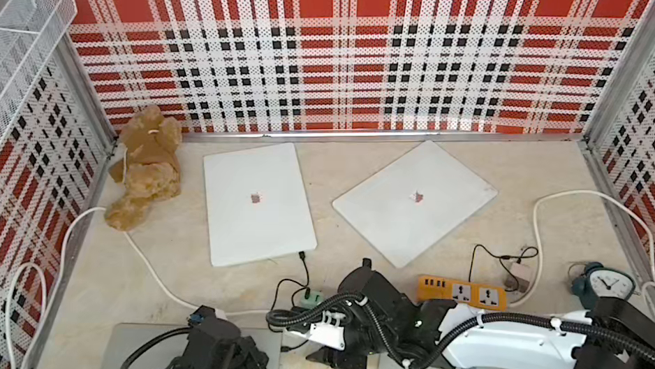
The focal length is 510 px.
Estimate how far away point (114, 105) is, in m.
1.203
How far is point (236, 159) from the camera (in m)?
1.187
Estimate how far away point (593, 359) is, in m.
0.461
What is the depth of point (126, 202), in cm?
102.3
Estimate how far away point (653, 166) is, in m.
1.060
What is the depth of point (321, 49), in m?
1.105
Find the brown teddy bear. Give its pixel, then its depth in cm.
(149, 169), 97.1 cm
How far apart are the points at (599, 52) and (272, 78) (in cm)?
71.7
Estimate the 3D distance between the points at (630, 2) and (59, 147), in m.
1.196
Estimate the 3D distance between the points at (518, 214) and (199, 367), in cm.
73.9
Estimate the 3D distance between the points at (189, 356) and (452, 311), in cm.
33.8
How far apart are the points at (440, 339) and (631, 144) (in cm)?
79.6
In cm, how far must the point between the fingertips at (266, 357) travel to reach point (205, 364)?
22.7
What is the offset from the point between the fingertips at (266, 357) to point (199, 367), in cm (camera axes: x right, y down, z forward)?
-5.8, -5.8, -21.3
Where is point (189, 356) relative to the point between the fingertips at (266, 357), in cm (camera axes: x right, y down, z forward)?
-7.2, -7.1, -20.7
